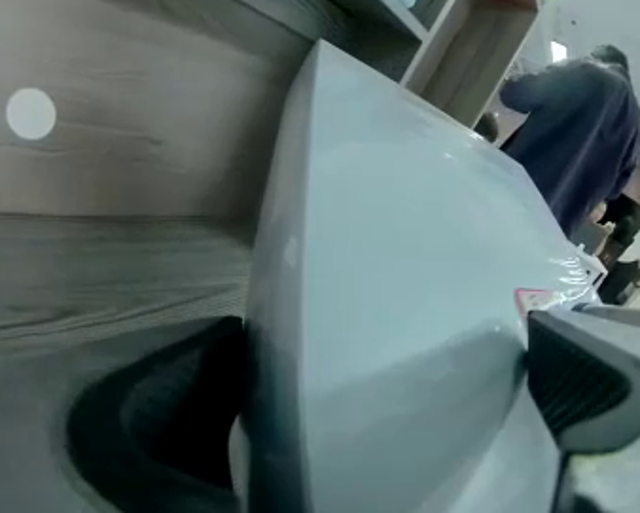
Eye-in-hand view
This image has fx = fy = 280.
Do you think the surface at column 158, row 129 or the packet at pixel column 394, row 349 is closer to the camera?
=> the packet at pixel column 394, row 349
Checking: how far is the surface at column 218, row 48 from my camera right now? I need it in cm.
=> 24.9 centimetres
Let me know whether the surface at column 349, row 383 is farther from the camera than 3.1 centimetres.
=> yes
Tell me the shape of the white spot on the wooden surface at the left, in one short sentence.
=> The white spot is round.
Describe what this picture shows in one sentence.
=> A gripper with dark-padded fingers is around a glossy, pale, white-looking item beside a grayish wooden surface, with a person in dark clothing in the background.
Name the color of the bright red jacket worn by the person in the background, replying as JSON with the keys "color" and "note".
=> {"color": "dark blue", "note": "The person's clothing is dark blue, not bright red."}
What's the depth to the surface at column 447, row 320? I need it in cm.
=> 9.2 centimetres
